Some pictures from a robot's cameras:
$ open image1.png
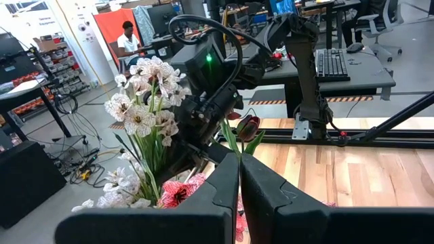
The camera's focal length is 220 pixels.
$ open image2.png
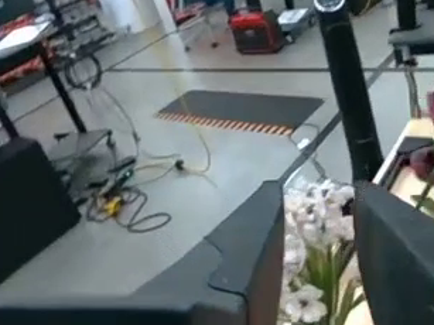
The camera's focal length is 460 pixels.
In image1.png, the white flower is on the left.
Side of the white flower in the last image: right.
